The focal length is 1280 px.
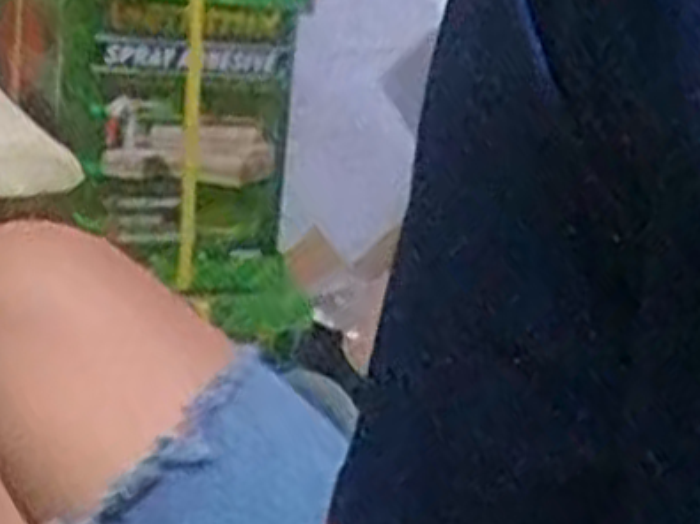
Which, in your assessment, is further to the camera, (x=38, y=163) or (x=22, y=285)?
(x=38, y=163)

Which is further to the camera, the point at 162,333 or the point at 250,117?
the point at 250,117

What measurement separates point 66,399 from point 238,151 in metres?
0.731

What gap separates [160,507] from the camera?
441mm

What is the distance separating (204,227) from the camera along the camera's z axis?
3.978 feet

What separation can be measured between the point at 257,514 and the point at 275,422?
3.8 centimetres

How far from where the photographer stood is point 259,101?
1226 mm

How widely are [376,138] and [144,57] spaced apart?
53.7 centimetres

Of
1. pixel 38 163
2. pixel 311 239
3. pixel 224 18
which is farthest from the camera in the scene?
pixel 311 239

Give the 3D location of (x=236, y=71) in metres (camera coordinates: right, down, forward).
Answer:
(-0.106, -0.178, 1.197)

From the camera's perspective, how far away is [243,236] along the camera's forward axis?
1.246 m

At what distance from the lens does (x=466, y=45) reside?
29.1 centimetres

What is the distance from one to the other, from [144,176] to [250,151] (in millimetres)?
121

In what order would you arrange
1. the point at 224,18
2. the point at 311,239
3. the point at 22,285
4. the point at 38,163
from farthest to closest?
the point at 311,239 > the point at 224,18 > the point at 38,163 > the point at 22,285

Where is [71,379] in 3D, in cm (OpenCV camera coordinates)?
(-11.4, 4.8, 51.2)

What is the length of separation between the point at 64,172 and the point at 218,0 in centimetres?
24.8

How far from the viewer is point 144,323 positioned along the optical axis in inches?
20.85

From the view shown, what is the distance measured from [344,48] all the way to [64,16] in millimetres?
529

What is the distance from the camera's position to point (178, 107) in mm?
1202

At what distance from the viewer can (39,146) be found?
3.243 ft

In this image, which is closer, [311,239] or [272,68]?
[272,68]

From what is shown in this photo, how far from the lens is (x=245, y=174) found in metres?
1.240

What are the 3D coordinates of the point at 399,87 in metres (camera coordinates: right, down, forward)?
(0.064, -0.229, 1.704)
